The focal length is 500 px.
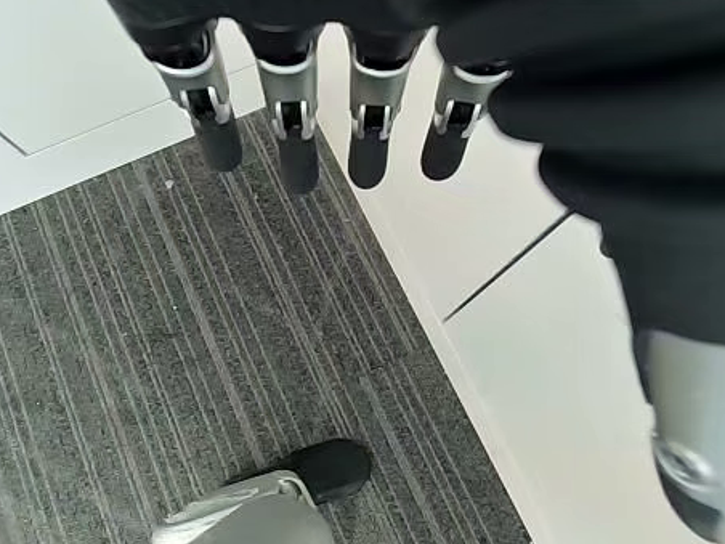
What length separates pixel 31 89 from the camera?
53.7 cm

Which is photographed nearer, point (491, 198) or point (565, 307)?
point (565, 307)

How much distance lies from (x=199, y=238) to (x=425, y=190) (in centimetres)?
34.3

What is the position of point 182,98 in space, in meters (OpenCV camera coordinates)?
(-0.050, -0.048, 0.141)

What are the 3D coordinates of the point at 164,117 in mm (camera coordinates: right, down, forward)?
(-257, -199, 664)

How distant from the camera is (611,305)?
0.295 m

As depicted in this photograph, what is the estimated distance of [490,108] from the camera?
0.256 ft

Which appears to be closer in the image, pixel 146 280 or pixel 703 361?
pixel 703 361

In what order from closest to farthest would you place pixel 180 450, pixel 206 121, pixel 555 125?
pixel 555 125 < pixel 206 121 < pixel 180 450

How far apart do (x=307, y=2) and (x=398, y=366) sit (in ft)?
1.916

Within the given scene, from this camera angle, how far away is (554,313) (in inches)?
13.96

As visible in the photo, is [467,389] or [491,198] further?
[467,389]

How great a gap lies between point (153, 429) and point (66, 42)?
0.437m

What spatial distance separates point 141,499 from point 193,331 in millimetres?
209

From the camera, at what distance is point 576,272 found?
0.317 metres

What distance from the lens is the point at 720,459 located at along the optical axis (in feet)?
0.253

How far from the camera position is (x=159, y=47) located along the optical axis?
0.383 feet

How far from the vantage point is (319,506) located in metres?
0.602

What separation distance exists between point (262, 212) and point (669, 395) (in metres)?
0.647

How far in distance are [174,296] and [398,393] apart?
0.320 m

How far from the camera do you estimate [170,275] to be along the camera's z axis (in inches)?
26.38

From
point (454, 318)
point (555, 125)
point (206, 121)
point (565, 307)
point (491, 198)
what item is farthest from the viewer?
point (454, 318)

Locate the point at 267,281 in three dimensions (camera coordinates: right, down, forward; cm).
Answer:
(-12.6, 1.3, 66.6)
